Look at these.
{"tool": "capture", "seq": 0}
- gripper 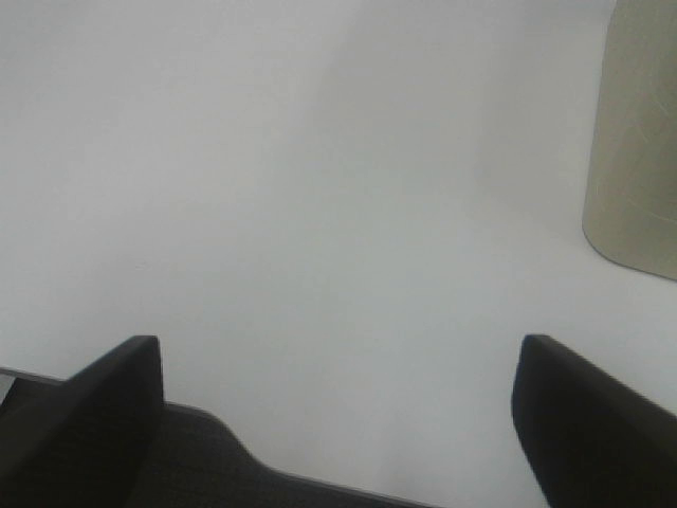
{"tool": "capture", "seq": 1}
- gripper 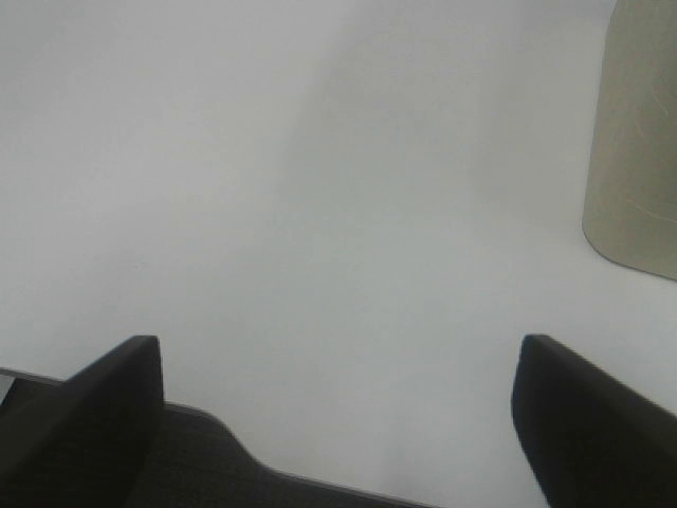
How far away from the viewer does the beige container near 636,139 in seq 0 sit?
33.3 cm
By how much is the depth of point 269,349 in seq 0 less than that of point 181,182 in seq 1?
7.0 cm
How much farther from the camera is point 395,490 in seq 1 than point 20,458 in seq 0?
23.8 cm
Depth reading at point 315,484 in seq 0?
31.0 cm
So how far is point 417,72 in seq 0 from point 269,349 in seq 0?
29.8 cm
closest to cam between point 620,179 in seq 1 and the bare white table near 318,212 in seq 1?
Point 620,179 in seq 1
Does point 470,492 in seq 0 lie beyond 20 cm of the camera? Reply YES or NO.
YES
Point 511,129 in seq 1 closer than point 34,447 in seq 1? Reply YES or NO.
NO
